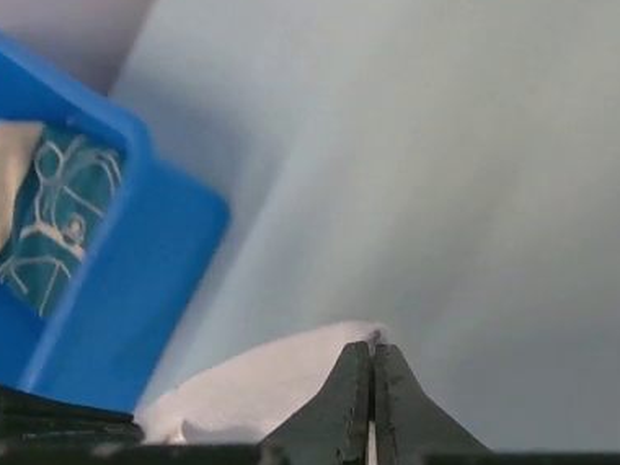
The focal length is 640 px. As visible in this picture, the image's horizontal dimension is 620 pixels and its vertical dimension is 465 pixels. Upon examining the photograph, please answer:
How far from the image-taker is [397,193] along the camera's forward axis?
47.1cm

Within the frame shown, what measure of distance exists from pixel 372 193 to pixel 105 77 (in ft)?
1.676

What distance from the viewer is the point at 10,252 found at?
0.678 m

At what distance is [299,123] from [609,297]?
0.976 feet

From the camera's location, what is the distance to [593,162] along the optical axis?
393 mm

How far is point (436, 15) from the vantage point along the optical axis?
500 millimetres

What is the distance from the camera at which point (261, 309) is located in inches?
20.34

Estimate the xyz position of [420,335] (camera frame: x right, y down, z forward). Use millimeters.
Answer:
(75, 70, 425)

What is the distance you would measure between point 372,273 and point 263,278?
104mm

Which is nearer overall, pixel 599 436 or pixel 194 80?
pixel 599 436

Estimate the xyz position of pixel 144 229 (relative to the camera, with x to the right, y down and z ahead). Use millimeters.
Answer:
(-127, -2, 510)

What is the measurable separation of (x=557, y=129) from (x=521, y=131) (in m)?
0.025

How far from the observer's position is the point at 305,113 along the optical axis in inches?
21.71

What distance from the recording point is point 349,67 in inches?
21.13

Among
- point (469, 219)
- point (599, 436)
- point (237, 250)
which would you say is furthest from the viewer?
point (237, 250)

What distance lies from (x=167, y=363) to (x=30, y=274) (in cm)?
19.3

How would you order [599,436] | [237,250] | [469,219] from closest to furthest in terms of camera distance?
1. [599,436]
2. [469,219]
3. [237,250]

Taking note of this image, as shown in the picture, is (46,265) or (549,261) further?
(46,265)

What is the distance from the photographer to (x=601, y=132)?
39.6cm

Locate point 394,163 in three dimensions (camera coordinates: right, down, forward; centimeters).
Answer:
(6.4, -5.1, 48.0)

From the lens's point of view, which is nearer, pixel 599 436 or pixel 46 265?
pixel 599 436

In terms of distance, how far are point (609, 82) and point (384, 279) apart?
0.658 ft

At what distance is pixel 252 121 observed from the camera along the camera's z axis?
589mm
